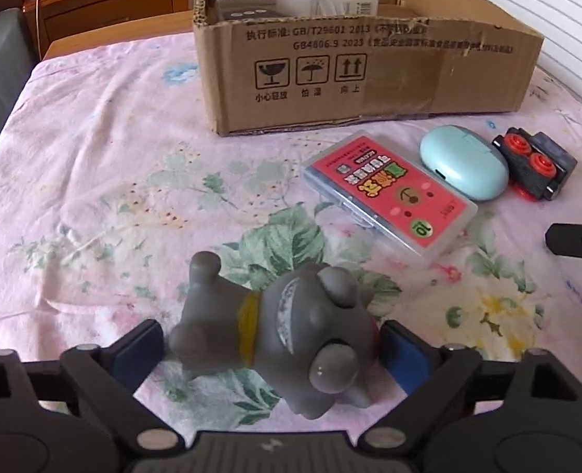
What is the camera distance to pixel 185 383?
0.466 ft

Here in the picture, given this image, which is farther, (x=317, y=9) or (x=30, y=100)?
(x=30, y=100)

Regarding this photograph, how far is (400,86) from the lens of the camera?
0.233 m

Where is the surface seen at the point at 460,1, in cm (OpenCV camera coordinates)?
(17.0, -22.9, 30.3)

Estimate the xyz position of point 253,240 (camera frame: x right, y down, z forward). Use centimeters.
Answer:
(-1.8, 0.2, 18.8)

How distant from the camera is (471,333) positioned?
0.523 feet

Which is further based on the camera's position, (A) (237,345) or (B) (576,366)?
(B) (576,366)

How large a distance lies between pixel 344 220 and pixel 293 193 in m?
0.033

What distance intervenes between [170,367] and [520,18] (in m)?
0.637

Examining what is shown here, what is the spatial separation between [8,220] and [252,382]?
6.85 inches

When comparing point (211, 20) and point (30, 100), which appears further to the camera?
point (30, 100)

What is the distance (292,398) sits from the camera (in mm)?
120

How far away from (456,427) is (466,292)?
0.126 meters

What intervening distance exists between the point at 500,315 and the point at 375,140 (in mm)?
124

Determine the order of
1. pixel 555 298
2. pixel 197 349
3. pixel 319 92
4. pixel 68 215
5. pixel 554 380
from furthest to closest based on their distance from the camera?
pixel 319 92 → pixel 68 215 → pixel 555 298 → pixel 197 349 → pixel 554 380

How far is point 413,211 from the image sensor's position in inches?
7.49

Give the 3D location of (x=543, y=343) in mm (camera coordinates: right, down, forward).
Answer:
(124, 52, 155)

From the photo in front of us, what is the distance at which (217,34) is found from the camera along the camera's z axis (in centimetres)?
18.1

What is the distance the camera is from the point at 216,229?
0.190m

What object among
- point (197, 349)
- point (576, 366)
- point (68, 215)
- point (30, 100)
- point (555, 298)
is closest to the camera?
point (197, 349)

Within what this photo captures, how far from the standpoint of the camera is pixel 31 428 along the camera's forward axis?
0.052 metres

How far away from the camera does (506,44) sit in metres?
0.219

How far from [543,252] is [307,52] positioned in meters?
0.179
